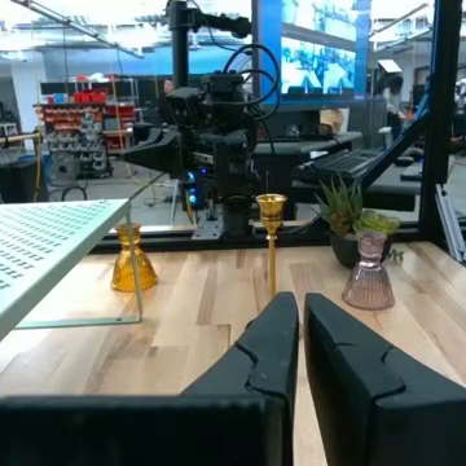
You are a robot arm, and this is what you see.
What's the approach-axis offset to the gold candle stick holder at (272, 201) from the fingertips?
around 12 in
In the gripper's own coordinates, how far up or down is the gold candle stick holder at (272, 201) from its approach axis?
2 in down
